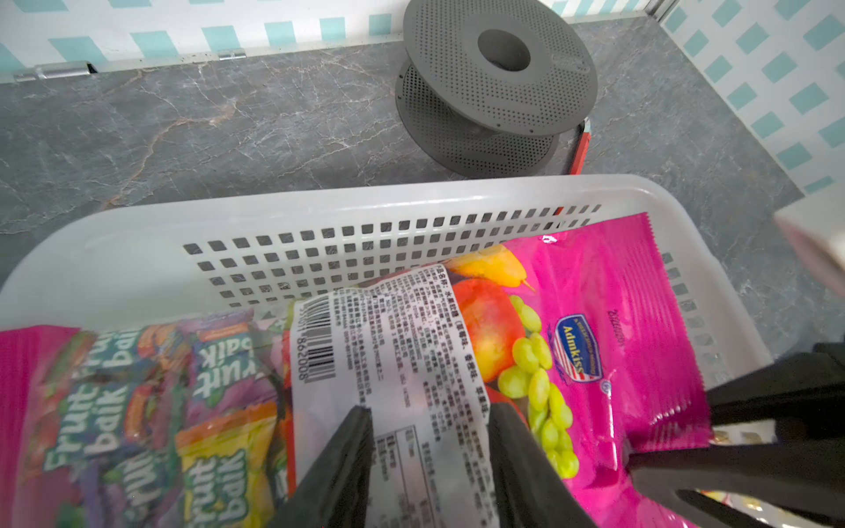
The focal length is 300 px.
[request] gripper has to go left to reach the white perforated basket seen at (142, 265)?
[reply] Yes
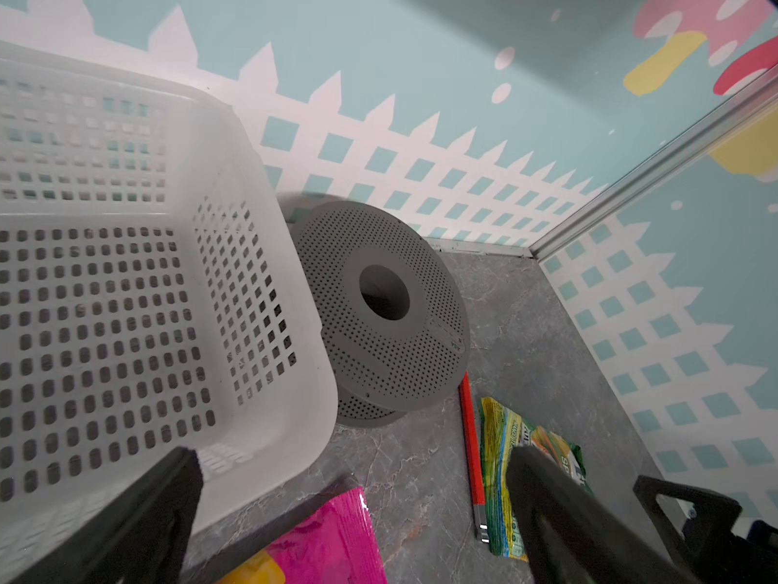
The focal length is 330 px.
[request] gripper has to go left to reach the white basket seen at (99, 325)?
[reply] Yes
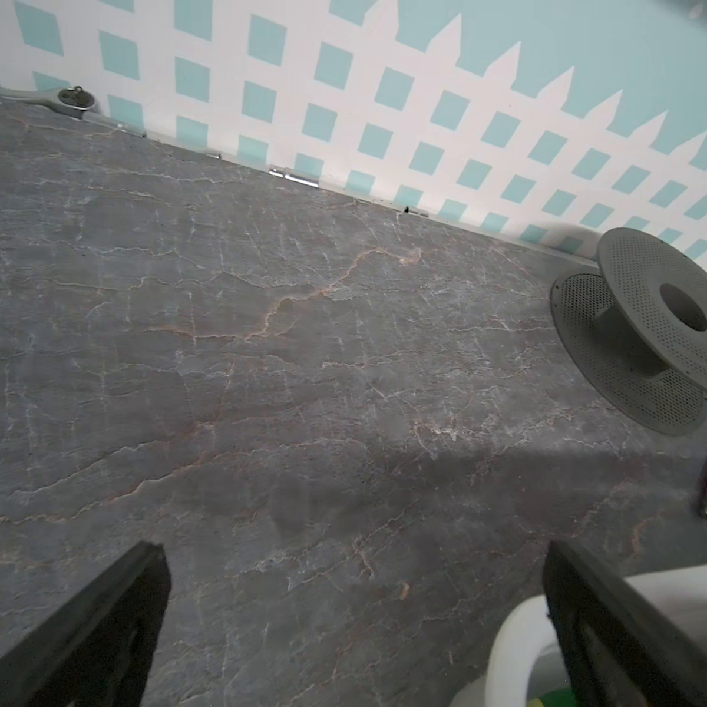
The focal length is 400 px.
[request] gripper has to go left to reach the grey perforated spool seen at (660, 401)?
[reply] No
